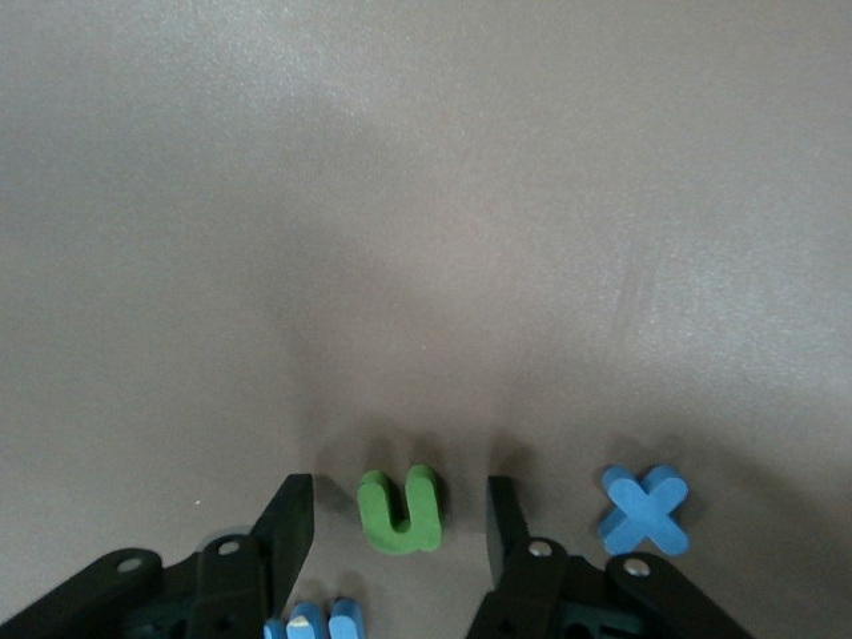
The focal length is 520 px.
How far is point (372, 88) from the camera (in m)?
0.14
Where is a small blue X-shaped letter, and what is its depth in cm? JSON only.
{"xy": [646, 505], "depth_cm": 14.6}
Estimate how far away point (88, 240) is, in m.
0.15
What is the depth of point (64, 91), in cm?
14.3
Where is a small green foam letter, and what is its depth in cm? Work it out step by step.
Pixel: (392, 533)
Endpoints: (361, 515), (439, 506)
Size in pixels = sqrt((439 - 361)**2 + (515 - 506)**2) = 79 px
Actual size ~ 2.3 cm
Depth = focal length * actual size / size in pixels = 520 * 2.3 / 79 = 15.1 cm
